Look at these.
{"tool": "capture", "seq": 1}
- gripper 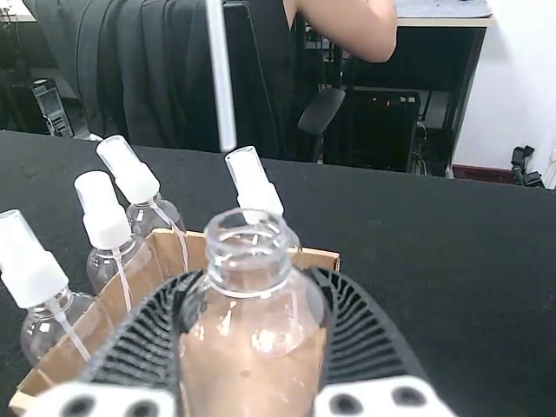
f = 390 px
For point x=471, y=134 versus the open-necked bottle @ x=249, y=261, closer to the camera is the open-necked bottle @ x=249, y=261.
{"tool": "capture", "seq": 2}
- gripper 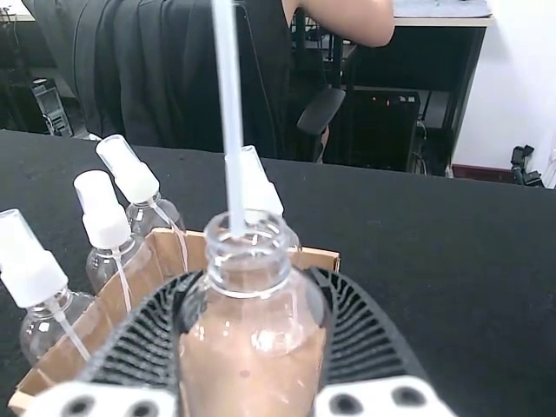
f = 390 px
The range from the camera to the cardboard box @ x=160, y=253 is 0.269 metres.
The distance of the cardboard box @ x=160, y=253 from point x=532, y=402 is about 0.248 metres.
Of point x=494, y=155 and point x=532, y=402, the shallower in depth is point x=532, y=402.
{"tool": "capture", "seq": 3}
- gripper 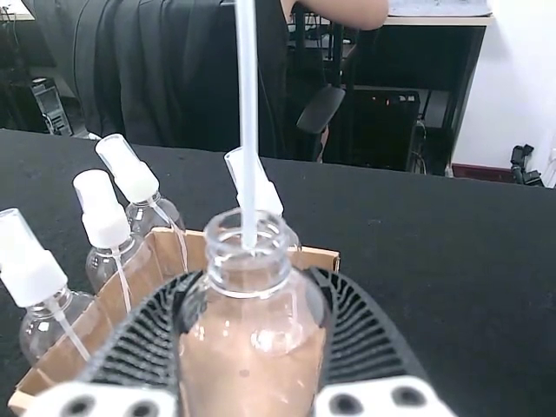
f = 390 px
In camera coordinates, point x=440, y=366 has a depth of 0.252 metres.
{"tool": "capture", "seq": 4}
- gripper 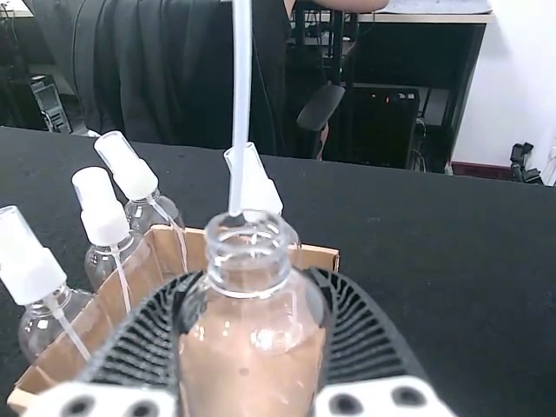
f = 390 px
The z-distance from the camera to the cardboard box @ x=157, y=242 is 0.263 metres.
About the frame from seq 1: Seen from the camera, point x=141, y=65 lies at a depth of 0.526 metres.
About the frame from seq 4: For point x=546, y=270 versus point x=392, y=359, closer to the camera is point x=392, y=359.
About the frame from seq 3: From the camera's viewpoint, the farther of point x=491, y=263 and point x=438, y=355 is point x=491, y=263.
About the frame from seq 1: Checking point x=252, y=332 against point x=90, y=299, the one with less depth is point x=252, y=332.
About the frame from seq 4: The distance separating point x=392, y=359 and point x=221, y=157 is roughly 0.397 metres.
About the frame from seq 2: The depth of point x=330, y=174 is 0.420 metres.
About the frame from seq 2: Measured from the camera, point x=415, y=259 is 0.321 metres away.
